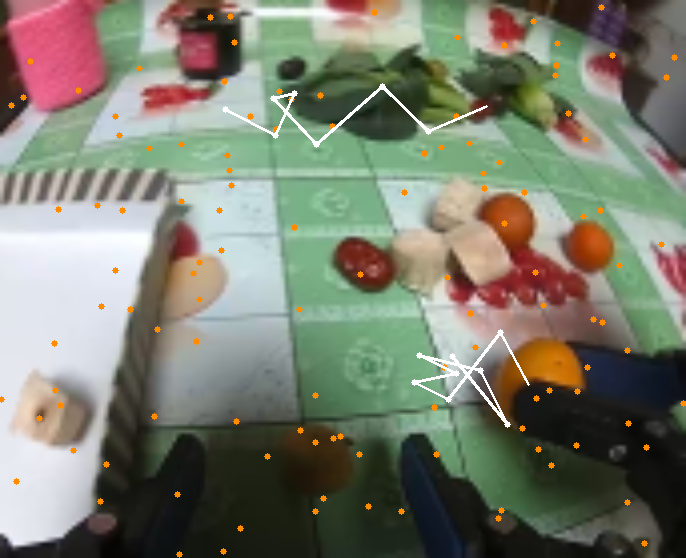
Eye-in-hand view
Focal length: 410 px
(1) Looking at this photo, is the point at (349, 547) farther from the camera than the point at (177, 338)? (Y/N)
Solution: N
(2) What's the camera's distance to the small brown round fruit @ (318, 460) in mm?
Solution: 121
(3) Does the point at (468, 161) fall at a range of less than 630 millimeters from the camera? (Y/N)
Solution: Y
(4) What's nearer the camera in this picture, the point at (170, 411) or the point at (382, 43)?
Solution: point at (170, 411)
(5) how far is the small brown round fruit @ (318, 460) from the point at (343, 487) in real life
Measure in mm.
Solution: 15
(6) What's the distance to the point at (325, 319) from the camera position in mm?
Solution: 170
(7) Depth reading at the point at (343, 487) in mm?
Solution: 125
